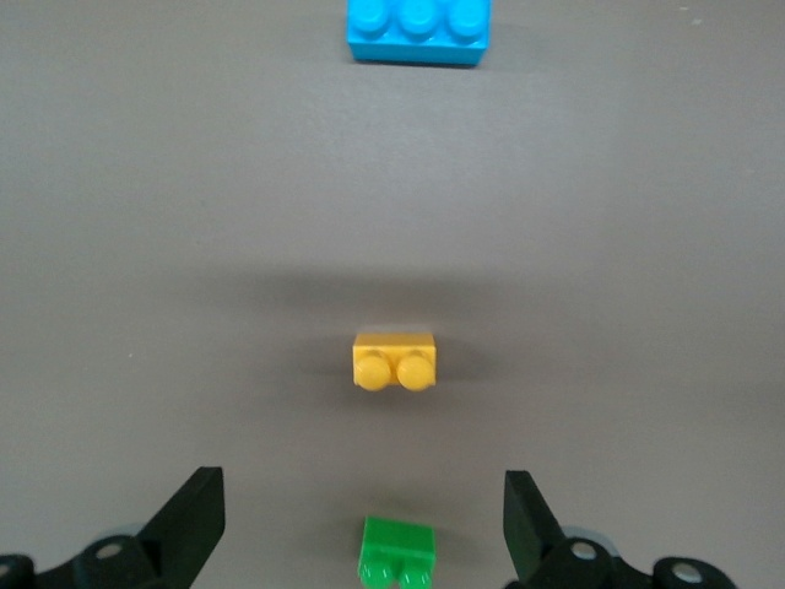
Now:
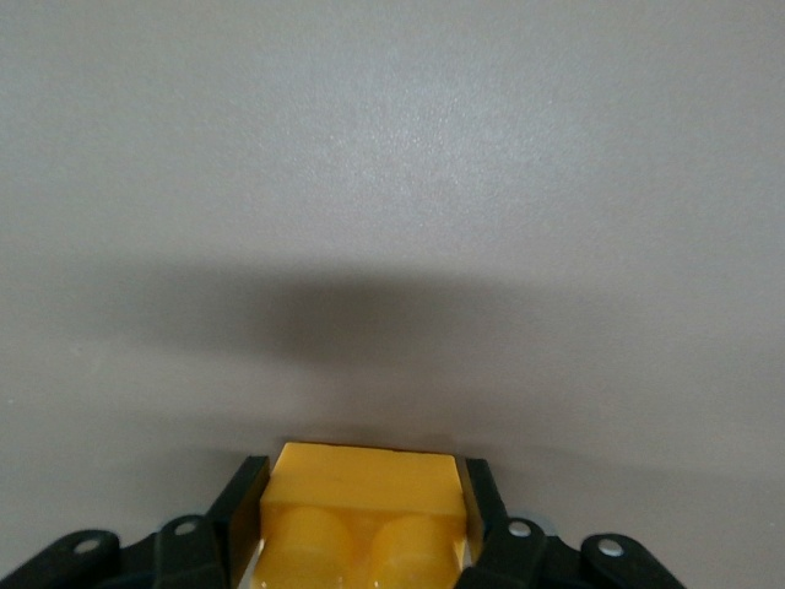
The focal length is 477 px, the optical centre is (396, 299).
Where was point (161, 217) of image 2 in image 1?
[306, 237]
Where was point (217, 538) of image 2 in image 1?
on the gripper
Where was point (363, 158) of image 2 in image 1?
[390, 203]
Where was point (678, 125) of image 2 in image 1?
[526, 175]
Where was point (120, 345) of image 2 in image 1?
[291, 293]
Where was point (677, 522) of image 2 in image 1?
[549, 355]
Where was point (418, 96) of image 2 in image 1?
[411, 175]
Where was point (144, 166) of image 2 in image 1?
[297, 216]
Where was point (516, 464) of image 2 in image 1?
[471, 333]
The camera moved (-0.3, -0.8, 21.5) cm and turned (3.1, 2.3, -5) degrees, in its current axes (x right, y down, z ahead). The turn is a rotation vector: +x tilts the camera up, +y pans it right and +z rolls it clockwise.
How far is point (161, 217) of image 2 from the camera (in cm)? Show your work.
Same point in image 1: (306, 237)
Lens distortion: small
Without the rotation = (306, 237) rotated by (-3.1, -2.3, 5) degrees = (291, 254)
Disparity in x = 291 - 161 = 130 px
Pixels from centre = 291 - 396 = -105 px
Depth = (focal length * move right - pixels from centre * move ahead) / disparity = (477 * (-0.3) - (-105) * 21.5) / 130 = (-143.1 - (-2257.5)) / 130 = 2114.4 / 130 = 16.3 cm
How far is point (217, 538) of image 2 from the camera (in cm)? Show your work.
Same point in image 1: it moves with the camera, so can't triangulate
Depth by eye ~ 11.6 cm
